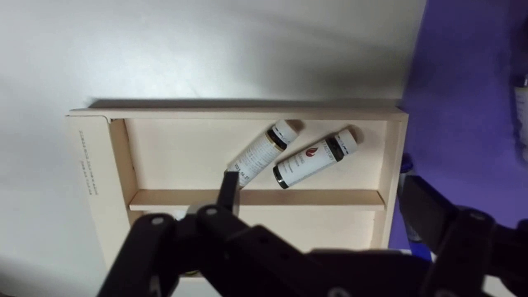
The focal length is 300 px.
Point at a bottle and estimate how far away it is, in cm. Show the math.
Pixel: (327, 152)
Endpoints: (276, 178), (354, 138)
Apparent size = sqrt((354 - 276)^2 + (178 - 138)^2) = 88 px
True size ≈ 7.8 cm
Distance from the camera = focal length * true size / apparent size = 300 * 7.8 / 88 = 26.6 cm
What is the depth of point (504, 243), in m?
0.112
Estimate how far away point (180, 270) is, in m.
0.115
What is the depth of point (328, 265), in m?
0.089
